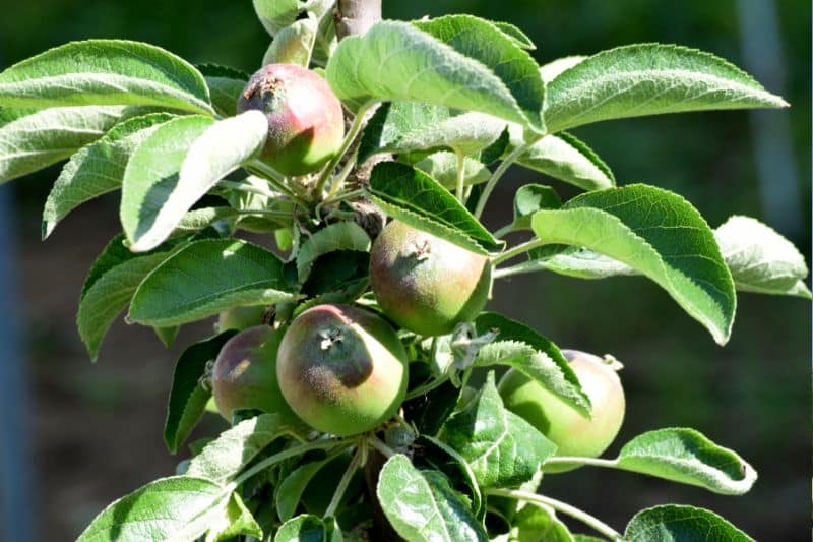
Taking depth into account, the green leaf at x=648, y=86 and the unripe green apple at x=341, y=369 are 0.121 meters apart.
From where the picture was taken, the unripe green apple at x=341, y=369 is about 0.499 meters away.
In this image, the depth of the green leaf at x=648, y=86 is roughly 0.497 meters.
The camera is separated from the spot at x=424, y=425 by 0.523 meters.
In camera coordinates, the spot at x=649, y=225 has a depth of 0.490 meters.
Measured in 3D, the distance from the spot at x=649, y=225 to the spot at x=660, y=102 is 0.038 meters.
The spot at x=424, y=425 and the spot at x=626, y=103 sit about 0.115 meters from each other.
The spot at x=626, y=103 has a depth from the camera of 0.502 meters.
